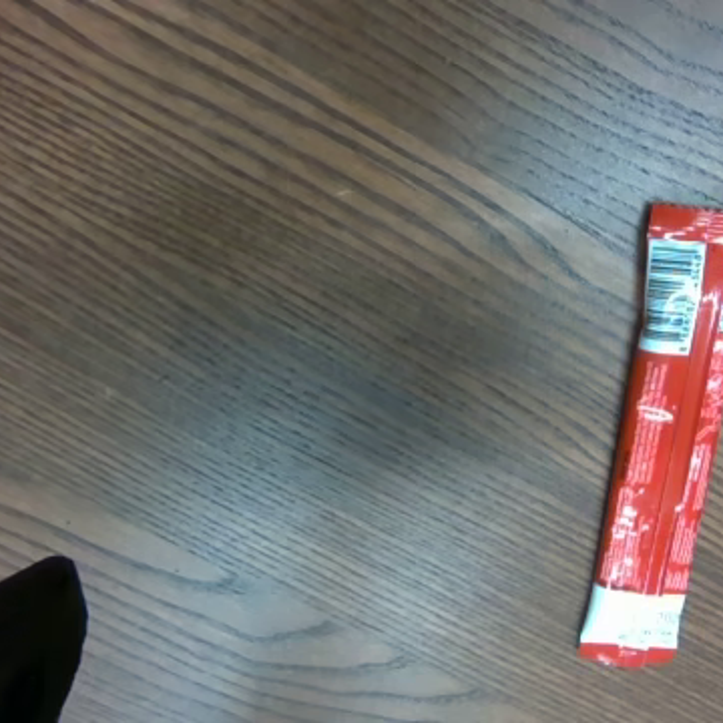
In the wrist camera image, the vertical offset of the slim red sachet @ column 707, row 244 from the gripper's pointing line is 21 millimeters up.
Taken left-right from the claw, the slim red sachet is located 84 millimeters to the right.
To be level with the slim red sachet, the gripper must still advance 113 millimeters.
